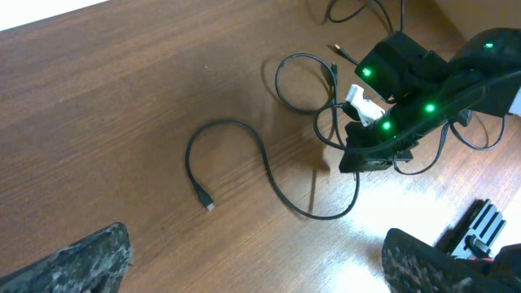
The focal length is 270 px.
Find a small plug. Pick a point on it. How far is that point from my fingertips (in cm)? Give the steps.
Where the fingertips would meet: at (258, 240), depth ≈ 9.5 cm
Small plug: at (205, 198), depth ≈ 41.6 cm
Ahead = object depth - fingertip depth = 41.6 - 9.5 = 32.1 cm
Right of the fingertips ≈ -8.7 cm
Down from the fingertips ≈ 4.8 cm
Distance = √(ahead² + right² + down²) = √(32.1² + (-8.7)² + 4.8²) = 33.6 cm
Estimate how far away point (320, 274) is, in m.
0.44
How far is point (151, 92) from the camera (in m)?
0.45
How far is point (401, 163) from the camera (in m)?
0.55
